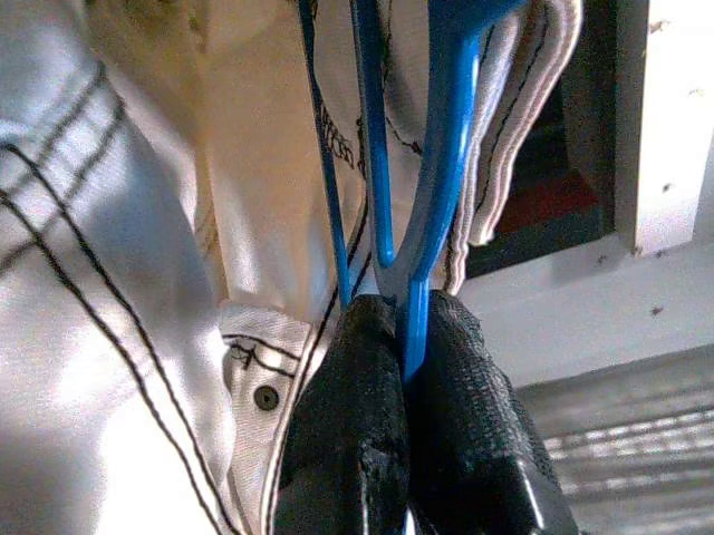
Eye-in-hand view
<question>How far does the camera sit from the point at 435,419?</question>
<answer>around 64 millimetres</answer>
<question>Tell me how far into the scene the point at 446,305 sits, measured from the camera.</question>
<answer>around 79 millimetres</answer>
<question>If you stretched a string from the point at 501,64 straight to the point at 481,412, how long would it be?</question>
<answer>around 57 millimetres</answer>
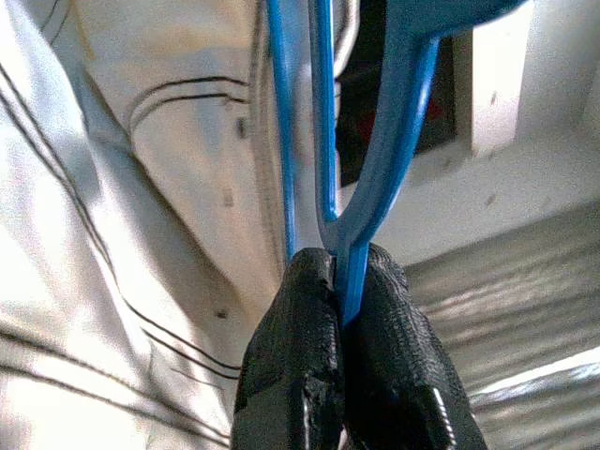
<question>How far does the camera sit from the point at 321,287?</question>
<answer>around 69 millimetres</answer>
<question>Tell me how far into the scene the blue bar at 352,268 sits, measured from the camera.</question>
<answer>around 68 millimetres</answer>
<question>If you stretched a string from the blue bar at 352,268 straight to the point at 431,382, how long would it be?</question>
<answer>around 22 millimetres</answer>
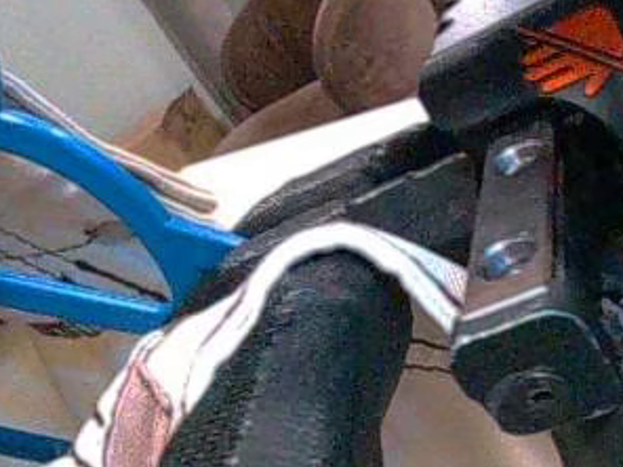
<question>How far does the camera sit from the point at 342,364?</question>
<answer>around 72 millimetres</answer>
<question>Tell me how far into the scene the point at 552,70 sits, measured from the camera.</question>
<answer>around 107 millimetres</answer>
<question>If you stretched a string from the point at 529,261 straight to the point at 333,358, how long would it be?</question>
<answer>around 26 millimetres</answer>
